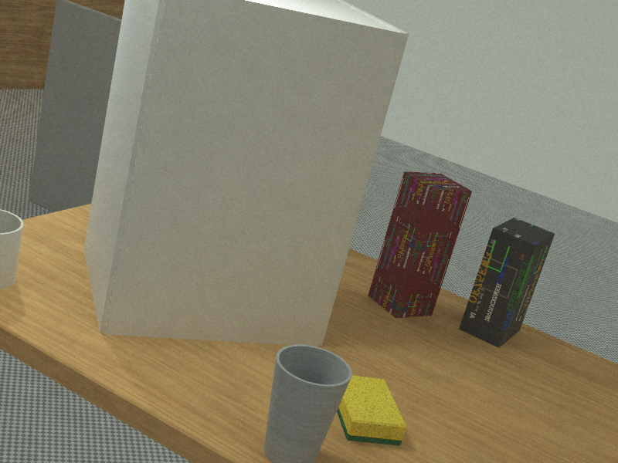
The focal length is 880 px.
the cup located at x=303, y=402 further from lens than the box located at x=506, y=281 no
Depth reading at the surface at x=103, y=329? 1034mm
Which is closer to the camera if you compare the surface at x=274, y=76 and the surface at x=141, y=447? the surface at x=274, y=76
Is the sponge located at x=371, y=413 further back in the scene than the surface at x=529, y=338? no
